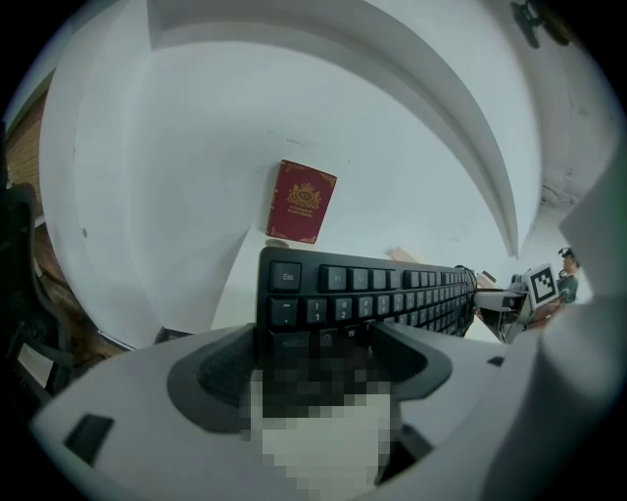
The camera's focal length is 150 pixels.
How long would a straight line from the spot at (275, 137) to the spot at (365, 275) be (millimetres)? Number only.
433
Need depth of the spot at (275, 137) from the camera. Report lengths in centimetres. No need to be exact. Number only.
34
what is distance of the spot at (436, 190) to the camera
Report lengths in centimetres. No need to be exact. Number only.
53
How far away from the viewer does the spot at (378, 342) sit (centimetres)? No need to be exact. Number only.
9
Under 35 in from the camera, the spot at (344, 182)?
yes
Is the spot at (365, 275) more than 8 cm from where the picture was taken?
yes
